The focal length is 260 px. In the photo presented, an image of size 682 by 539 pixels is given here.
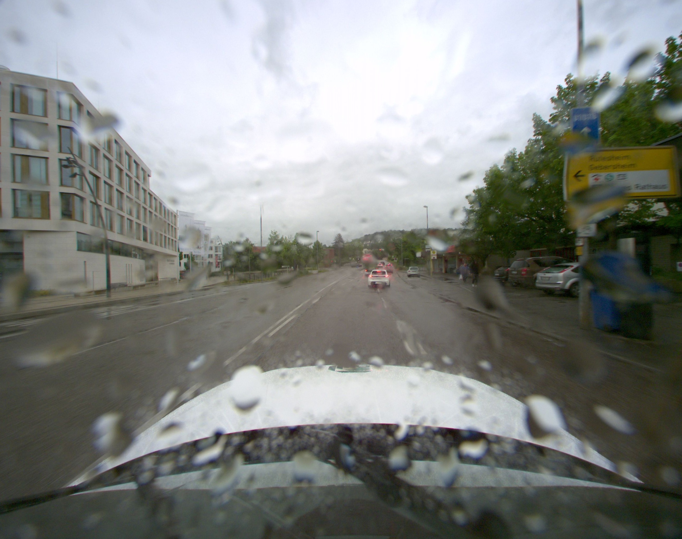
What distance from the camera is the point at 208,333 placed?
6.18 meters

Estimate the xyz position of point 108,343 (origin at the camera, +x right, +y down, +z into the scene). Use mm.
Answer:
(-5080, 1586, 5453)

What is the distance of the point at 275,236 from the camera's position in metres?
34.0

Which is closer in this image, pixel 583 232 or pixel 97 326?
pixel 583 232

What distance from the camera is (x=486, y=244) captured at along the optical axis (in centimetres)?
2555

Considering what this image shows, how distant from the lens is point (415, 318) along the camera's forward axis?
7.77 m

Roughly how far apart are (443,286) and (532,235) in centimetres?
819

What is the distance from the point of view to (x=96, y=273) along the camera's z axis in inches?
1139

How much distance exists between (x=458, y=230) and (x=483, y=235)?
280cm

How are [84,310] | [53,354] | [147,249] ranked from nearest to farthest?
1. [53,354]
2. [84,310]
3. [147,249]

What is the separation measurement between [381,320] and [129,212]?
156ft

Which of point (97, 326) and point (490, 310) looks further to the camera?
point (490, 310)

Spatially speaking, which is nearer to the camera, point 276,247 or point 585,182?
point 585,182

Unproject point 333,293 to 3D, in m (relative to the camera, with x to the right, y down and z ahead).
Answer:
(-0.74, 1.53, 15.44)

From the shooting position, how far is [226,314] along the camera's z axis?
8.76 metres

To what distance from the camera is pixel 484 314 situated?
27.9 ft

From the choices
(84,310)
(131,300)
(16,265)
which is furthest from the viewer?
(16,265)

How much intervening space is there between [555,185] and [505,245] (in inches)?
922

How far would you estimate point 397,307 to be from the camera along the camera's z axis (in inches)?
391

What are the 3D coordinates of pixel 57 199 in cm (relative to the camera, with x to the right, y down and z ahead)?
(-2822, -666, 2499)

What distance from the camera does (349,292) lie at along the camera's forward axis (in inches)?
628

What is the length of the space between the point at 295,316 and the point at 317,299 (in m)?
4.22

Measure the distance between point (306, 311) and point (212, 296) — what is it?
8.00 metres
